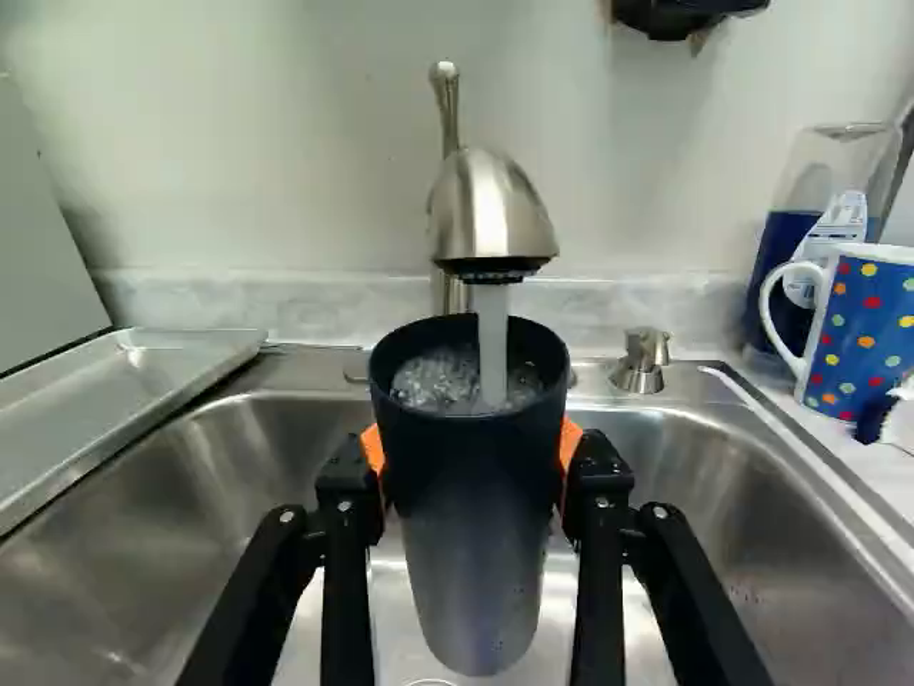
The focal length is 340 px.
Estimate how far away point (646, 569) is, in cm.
11.4
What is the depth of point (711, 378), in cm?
36.7
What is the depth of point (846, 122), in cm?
33.3
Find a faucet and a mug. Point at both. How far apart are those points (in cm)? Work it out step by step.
Faucet: at (639, 370), depth ≈ 35.2 cm
Mug: at (859, 353), depth ≈ 27.9 cm
Offset across the image ≈ 15.4 cm
Depth offset = 35.2 - 27.9 = 7.3 cm
Total distance = √(offset across the image² + depth offset²) = √(15.4² + 7.3²) = 17.0 cm
